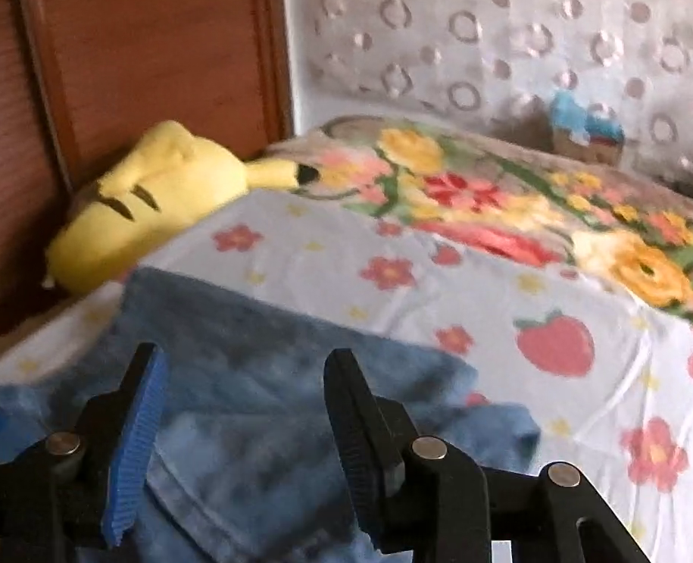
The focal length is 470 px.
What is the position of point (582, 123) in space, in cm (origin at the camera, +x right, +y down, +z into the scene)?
(98.2, -58.5, 163.0)

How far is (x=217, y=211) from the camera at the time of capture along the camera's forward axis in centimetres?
52.8

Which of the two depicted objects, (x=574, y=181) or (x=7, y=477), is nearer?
(x=7, y=477)

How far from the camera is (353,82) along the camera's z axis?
6.885ft

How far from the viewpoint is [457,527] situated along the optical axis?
6.7cm

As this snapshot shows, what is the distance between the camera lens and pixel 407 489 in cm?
8.1

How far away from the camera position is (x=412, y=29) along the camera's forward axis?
182.4 centimetres

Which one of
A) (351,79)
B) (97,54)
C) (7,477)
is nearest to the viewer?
(7,477)

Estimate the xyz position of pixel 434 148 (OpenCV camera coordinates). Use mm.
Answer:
(264, -372, 1297)

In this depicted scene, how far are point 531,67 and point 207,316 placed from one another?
1873mm

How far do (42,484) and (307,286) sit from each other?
0.368m

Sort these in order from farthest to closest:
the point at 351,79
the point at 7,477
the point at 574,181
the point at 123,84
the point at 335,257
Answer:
the point at 351,79 > the point at 574,181 > the point at 123,84 > the point at 335,257 > the point at 7,477

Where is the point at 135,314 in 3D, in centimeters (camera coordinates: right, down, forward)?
(-16.5, 2.8, 34.2)

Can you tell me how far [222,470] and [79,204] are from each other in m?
0.556

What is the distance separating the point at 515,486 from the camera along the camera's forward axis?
82 mm

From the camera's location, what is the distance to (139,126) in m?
0.875

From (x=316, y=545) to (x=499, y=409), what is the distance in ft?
0.435

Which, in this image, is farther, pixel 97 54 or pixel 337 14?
pixel 337 14

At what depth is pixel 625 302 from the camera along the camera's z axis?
1.336 feet

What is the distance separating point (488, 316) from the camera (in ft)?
1.311

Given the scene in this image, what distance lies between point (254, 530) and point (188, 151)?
2.104 feet

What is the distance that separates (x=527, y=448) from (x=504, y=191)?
38.91 inches
